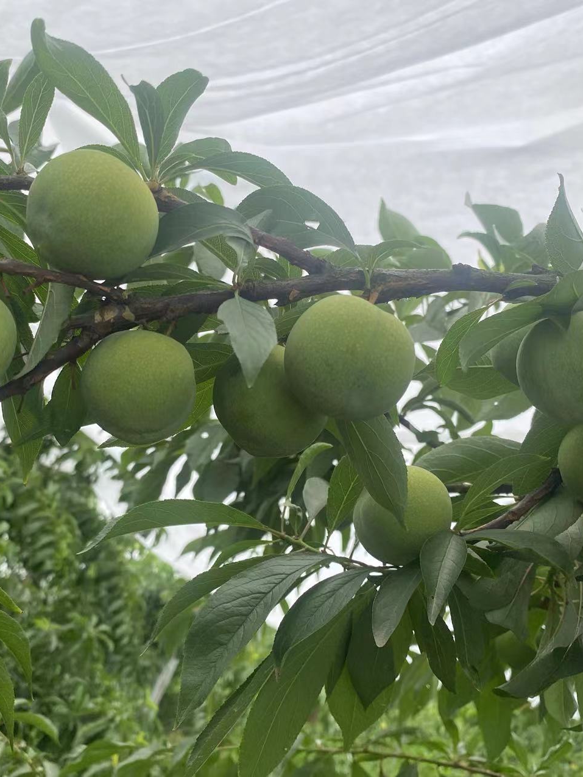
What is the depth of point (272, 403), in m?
0.494
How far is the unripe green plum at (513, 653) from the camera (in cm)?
93.5
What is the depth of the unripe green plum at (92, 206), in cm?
44.0
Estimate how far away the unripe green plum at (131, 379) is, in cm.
45.6
